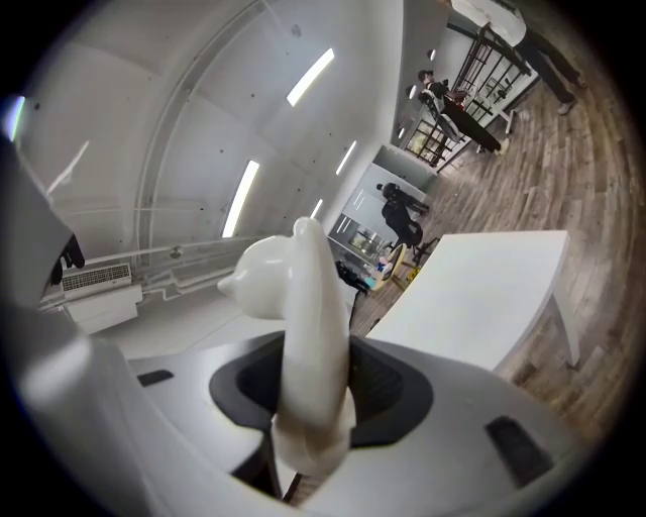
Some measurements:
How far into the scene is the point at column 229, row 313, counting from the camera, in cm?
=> 247.7 centimetres
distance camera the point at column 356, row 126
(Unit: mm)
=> 4363 millimetres
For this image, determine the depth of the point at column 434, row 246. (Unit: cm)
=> 220.5 centimetres
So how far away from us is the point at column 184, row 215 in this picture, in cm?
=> 202.4 centimetres
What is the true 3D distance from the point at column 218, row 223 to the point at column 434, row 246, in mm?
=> 4184 millimetres
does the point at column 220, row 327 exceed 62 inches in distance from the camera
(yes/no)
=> yes
